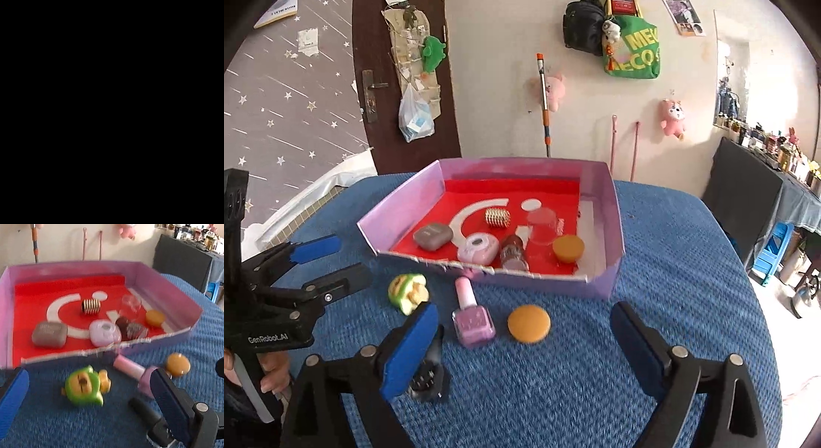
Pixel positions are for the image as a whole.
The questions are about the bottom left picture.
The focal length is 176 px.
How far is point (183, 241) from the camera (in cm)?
130.0
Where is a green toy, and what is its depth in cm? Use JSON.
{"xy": [85, 390], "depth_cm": 16.4}
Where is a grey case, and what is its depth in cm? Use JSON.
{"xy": [49, 335], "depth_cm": 23.9}
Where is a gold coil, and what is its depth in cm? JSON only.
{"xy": [90, 307], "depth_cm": 30.4}
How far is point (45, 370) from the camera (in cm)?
20.9
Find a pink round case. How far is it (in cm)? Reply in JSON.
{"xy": [104, 333], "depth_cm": 24.5}
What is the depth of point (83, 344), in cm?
25.6
